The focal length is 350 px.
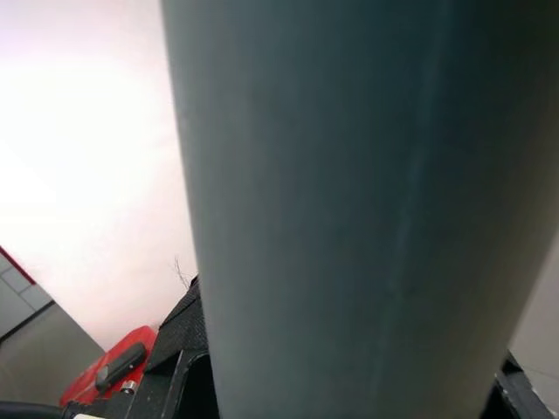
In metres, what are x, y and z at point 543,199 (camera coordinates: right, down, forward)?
(0.037, -0.001, 0.050)

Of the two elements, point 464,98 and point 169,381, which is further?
point 169,381

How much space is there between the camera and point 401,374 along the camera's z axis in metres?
0.056

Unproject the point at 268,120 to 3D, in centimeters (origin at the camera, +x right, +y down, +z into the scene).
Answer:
(-0.2, -1.1, 4.6)

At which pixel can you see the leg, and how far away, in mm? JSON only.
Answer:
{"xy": [367, 210], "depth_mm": 47}

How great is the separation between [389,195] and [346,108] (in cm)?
1.2

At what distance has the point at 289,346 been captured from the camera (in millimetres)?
56

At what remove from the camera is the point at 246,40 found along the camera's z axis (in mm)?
44

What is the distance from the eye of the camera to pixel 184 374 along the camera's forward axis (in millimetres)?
62

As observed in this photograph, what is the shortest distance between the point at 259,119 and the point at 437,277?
3.3 cm

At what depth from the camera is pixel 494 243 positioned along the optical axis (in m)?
0.050

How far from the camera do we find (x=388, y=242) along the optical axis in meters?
0.048

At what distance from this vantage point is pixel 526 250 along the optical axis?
0.172ft

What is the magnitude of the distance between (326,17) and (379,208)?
2.4cm

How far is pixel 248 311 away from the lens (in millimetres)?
57
